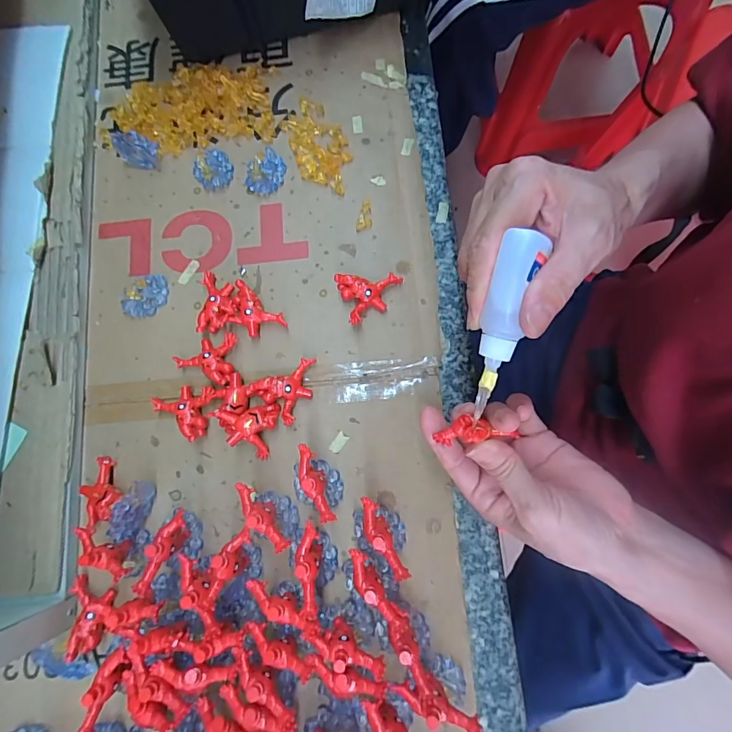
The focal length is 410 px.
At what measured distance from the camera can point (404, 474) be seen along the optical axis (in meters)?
0.296

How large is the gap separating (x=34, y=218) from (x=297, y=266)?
20.8cm

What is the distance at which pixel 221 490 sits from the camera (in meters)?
0.302

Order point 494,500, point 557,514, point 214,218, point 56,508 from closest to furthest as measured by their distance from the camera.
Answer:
point 557,514
point 494,500
point 56,508
point 214,218

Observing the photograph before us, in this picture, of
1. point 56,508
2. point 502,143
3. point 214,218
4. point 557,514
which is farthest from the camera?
point 502,143

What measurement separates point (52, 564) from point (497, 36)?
2.653 feet

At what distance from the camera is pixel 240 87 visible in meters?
0.351

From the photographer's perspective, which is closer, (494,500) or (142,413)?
(494,500)

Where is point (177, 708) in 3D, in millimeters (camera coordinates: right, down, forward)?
(-108, 197, 238)

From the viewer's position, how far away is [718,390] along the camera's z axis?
22.6 centimetres

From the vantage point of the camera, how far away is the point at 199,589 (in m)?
0.252

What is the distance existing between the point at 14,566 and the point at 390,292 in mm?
325

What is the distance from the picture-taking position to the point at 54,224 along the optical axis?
330mm

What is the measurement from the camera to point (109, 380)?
12.70 inches

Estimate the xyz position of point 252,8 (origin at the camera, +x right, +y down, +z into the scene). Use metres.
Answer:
(-0.089, -0.278, 0.323)

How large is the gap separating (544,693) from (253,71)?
0.650 m

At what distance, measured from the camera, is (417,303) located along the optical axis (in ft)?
1.042

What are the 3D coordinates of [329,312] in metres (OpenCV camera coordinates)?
(-0.028, -0.041, 0.318)

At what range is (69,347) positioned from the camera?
0.314 metres

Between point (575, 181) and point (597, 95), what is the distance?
1.305 meters

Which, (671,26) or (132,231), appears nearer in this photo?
(132,231)

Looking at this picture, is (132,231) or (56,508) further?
(132,231)

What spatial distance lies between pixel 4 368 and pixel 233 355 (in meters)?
0.170
